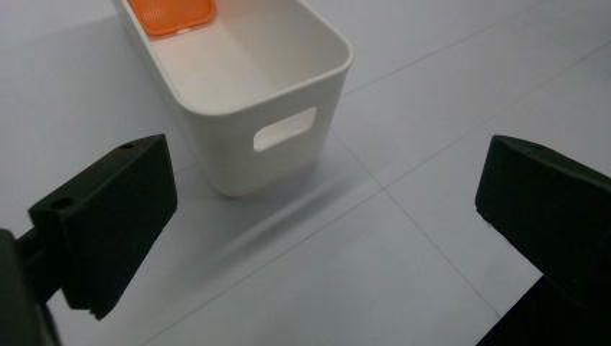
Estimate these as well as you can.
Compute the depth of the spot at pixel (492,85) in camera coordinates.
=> 30.7 centimeters
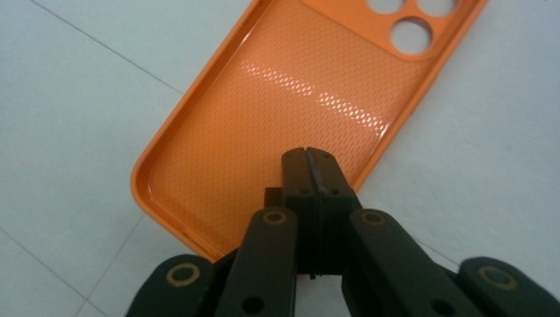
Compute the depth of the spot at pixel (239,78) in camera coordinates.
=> 12.3 centimeters
